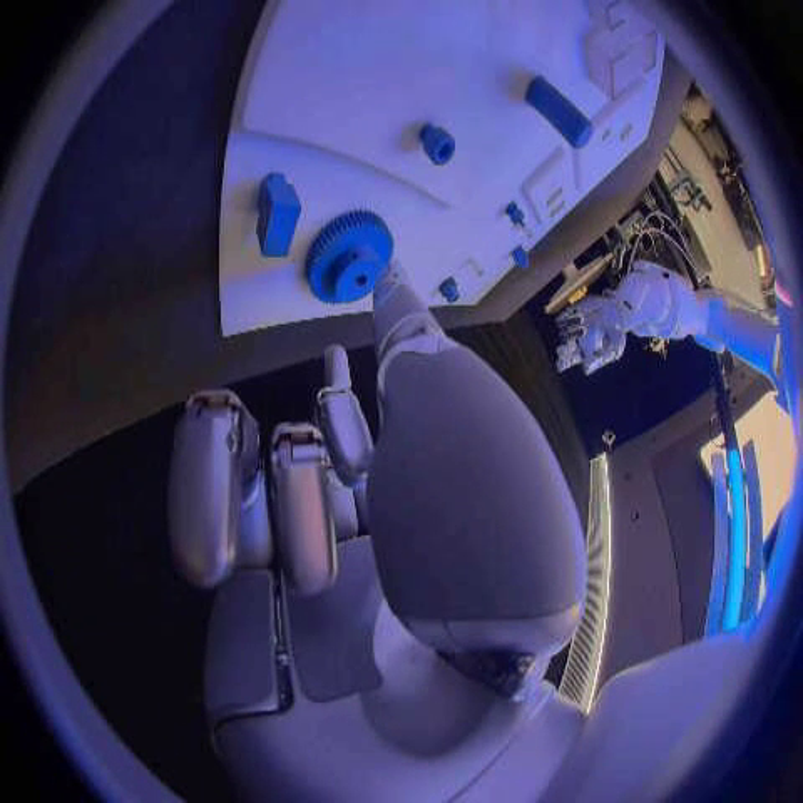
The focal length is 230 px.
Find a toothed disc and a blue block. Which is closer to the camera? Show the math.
Toothed disc: pixel (348, 255), depth ≈ 11.8 cm
Blue block: pixel (280, 211), depth ≈ 6.4 cm
Depths: 6.4 < 11.8
Answer: blue block
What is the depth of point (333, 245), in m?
0.110
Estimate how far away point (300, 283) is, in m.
0.135
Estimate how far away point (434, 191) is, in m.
0.112
